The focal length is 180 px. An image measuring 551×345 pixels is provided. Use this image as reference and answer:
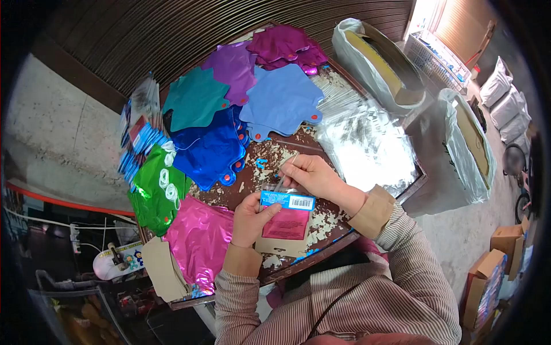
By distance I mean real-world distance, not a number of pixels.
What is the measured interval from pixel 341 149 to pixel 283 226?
0.223m

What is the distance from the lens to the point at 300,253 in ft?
1.222

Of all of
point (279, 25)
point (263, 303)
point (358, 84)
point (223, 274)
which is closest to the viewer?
point (223, 274)

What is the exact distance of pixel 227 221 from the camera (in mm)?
412

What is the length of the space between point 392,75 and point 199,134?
2.511ft

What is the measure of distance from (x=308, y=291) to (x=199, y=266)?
0.915 feet

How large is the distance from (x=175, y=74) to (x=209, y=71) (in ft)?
0.749

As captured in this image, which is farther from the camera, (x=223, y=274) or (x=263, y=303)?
(x=263, y=303)

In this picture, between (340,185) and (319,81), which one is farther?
(319,81)

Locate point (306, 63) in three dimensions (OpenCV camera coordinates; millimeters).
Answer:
(108, -338, 472)

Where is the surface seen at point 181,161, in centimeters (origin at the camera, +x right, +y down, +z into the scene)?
(-27.5, -3.1, 49.3)

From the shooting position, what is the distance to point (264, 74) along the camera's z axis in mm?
497

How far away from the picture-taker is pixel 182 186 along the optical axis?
478 mm

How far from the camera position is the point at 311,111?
42.7cm

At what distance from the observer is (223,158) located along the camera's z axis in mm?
455

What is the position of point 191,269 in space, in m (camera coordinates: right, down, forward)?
(-0.219, 0.266, 0.394)

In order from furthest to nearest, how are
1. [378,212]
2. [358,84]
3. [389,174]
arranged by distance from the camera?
1. [358,84]
2. [389,174]
3. [378,212]

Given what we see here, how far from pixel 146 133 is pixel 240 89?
357 millimetres

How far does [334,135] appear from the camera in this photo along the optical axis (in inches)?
16.04

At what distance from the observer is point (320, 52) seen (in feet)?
1.568

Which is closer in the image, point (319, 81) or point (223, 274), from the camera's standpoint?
point (223, 274)

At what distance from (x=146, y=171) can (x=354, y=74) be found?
0.914m

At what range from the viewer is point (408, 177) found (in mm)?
342
